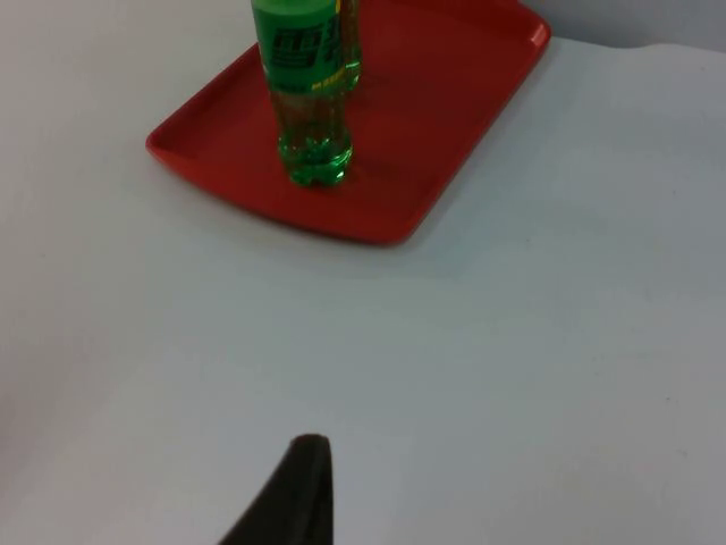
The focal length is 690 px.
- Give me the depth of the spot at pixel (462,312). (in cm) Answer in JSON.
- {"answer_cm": 48.7}
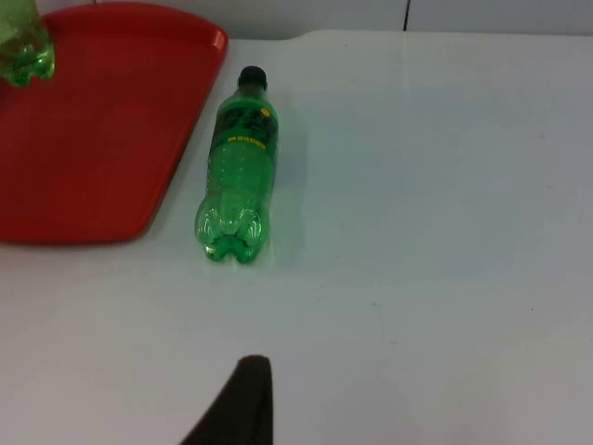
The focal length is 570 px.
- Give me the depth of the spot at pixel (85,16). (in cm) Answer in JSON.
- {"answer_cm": 72.4}
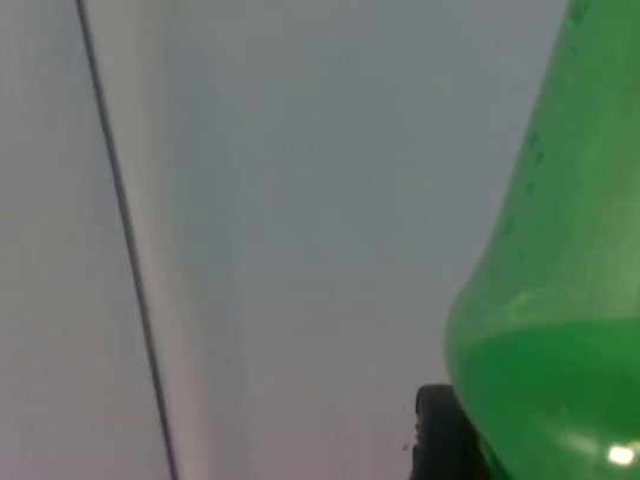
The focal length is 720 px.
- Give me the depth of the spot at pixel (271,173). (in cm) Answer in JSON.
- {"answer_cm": 26.5}
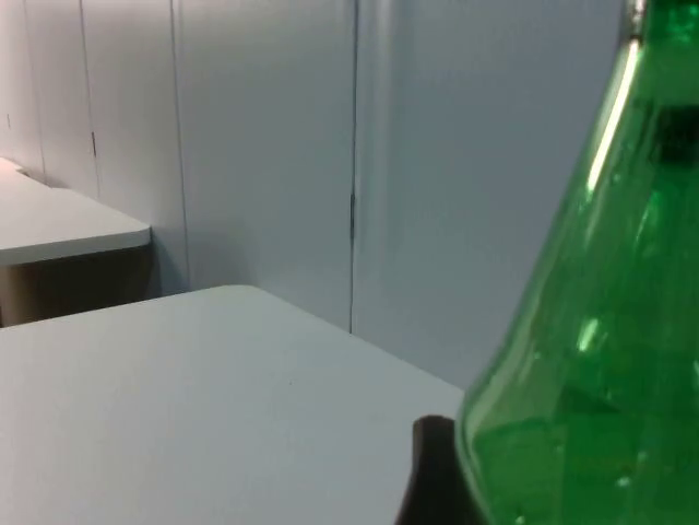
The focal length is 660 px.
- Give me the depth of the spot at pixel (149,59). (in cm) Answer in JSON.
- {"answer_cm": 95.9}
